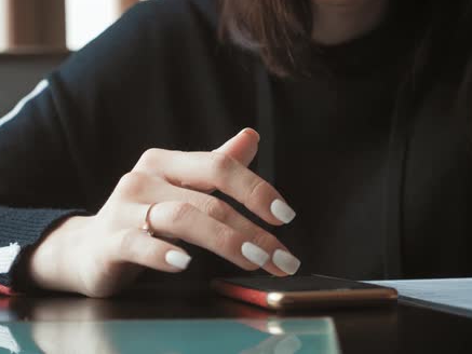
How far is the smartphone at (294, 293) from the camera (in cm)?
39.0
